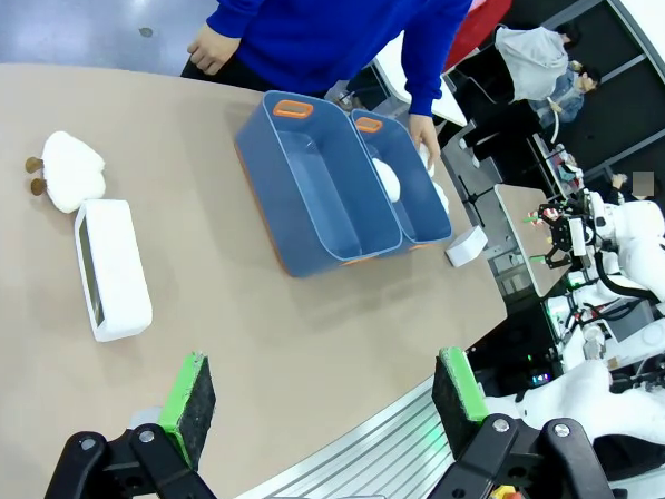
(1) Quick sanity check: the point at [417, 300] more than 2000mm out from the camera?
Solution: no
(2) Quick sanity check: the point at [12, 159] more than 600mm out from the camera?
Solution: no
(3) Quick sanity check: the point at [179, 343] more than 800mm out from the camera?
Solution: no
(4) Quick sanity check: the point at [293, 273] more than 1000mm out from the camera?
Solution: no
(5) Quick sanity check: the point at [135, 483] more than 69mm out from the camera?
Solution: yes
(6) Quick sanity check: the point at [638, 136] more than 2300mm out from the camera?
Solution: yes
(7) what is distance of the point at [228, 363] to the camera
A rough figure will do.
Solution: roughly 461mm
(8) Between the point at [12, 159] and the point at [638, 136], how far is it? A rough figure will do.
Solution: roughly 5682mm
